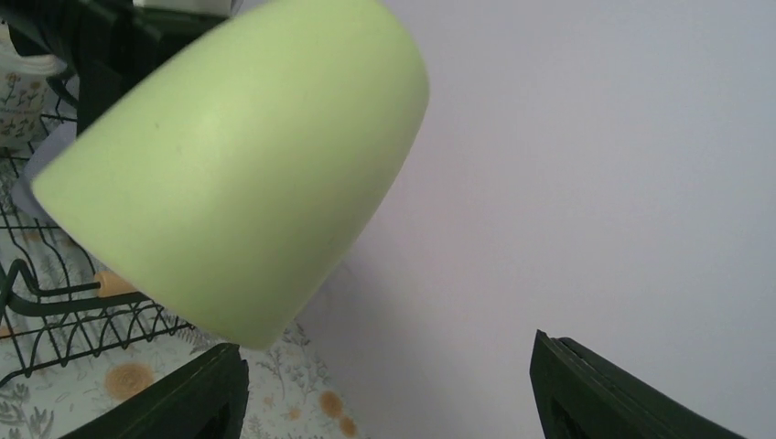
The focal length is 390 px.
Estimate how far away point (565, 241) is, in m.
0.439
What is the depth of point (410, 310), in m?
0.542
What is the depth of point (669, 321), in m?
0.392
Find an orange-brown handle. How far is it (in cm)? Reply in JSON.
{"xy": [110, 285], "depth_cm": 27.4}
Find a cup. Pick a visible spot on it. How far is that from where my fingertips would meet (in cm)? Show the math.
Where the fingertips would meet: at (397, 362), depth ≈ 9.5 cm
Cup: at (238, 174), depth ≈ 9.3 cm
Forward = object depth - fingertip depth = 9.3 - 9.5 = -0.2 cm
Right of the fingertips ≈ -3.8 cm
Down from the fingertips ≈ -4.5 cm
Distance = √(forward² + right² + down²) = √((-0.2)² + (-3.8)² + (-4.5)²) = 5.9 cm
